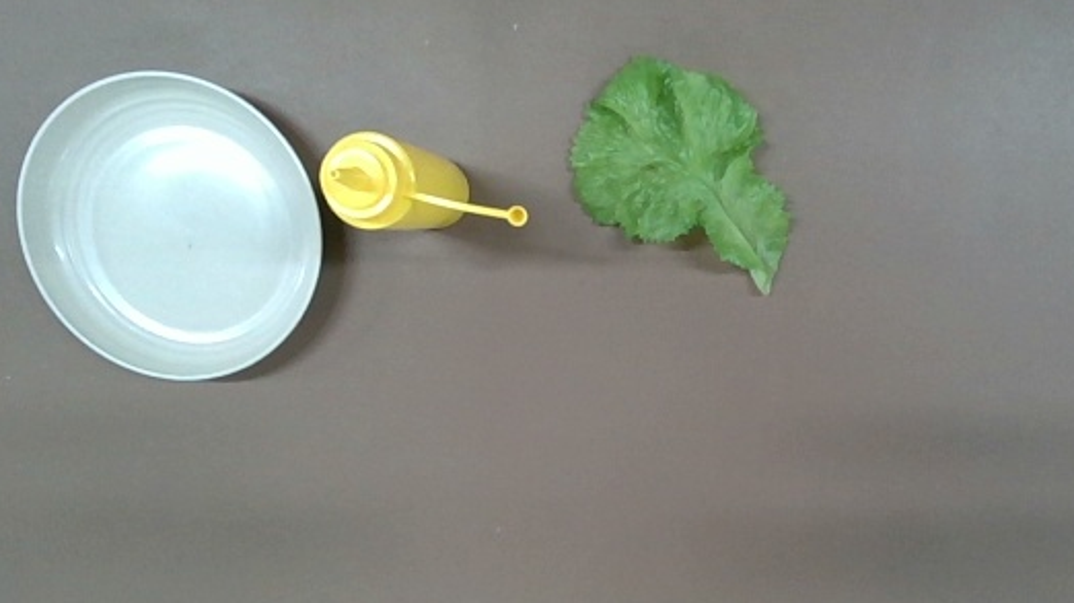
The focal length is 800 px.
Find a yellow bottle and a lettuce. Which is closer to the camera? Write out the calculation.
Yellow bottle: at (383, 182), depth ~ 38.6 cm
Lettuce: at (667, 138), depth ~ 51.4 cm
Depths: 38.6 < 51.4
Answer: yellow bottle
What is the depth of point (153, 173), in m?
0.526
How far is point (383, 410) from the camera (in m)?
0.564
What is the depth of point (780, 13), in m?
0.509
